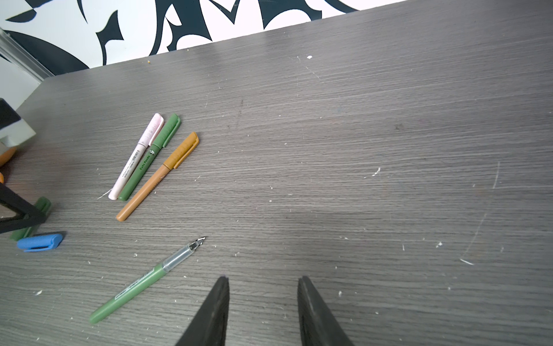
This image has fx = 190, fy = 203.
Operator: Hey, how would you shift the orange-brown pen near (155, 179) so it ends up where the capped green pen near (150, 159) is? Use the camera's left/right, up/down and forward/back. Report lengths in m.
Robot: Left by 0.021 m; up by 0.027 m; forward by 0.024 m.
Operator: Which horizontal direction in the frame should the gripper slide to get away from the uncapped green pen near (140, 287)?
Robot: Right.
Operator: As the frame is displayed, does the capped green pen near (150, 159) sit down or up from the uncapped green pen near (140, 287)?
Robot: Up.
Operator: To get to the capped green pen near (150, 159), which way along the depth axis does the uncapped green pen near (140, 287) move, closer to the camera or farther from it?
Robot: Farther.
